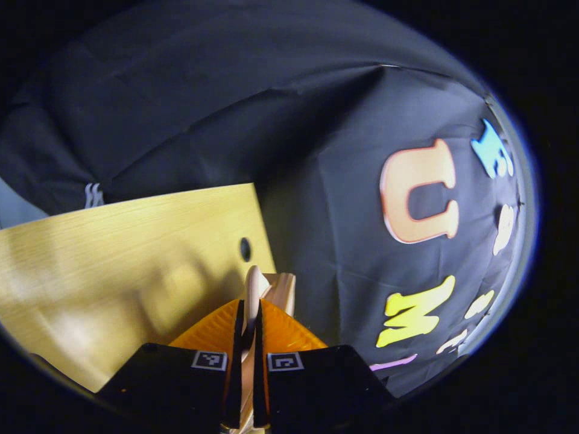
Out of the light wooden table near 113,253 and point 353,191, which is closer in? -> The light wooden table near 113,253
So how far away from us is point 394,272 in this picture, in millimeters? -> 428 millimeters
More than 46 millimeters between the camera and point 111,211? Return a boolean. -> True
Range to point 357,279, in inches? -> 17.5 inches
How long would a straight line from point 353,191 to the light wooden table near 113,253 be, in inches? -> 15.6 inches
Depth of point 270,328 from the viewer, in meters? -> 0.094 meters
